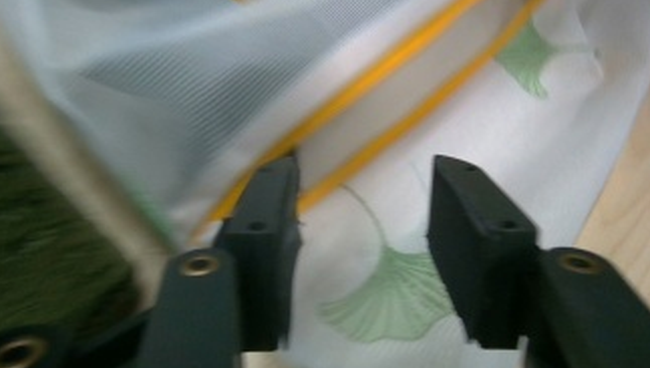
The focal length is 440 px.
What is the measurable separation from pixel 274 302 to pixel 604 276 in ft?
0.164

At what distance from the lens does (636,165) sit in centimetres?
16.8

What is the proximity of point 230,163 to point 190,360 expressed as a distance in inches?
3.29

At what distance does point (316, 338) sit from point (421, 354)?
0.030 meters

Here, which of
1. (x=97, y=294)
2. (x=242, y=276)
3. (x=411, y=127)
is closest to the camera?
(x=242, y=276)

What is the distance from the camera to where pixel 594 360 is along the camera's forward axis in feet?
0.165

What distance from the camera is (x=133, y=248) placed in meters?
0.130

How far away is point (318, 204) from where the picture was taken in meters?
0.147

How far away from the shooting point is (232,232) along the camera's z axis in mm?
71

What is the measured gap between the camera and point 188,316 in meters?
0.055

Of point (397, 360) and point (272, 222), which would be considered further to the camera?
point (397, 360)

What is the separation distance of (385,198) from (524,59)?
98mm

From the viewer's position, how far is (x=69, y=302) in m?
0.108

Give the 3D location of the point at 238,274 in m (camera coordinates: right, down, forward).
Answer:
(-0.014, 0.014, 0.070)

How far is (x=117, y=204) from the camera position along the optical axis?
144 mm

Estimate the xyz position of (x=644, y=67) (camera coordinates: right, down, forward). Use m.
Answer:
(0.144, -0.052, 0.193)

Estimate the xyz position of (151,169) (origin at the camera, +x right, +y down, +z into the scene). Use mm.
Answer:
(-49, -4, 124)

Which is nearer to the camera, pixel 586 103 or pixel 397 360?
pixel 397 360

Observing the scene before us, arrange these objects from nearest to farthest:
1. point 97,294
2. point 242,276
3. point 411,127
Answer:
point 242,276
point 97,294
point 411,127

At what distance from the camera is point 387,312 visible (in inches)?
5.18

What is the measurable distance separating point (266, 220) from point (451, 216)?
0.122 ft

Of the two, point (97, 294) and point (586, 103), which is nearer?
point (97, 294)

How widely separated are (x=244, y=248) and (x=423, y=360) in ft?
0.262
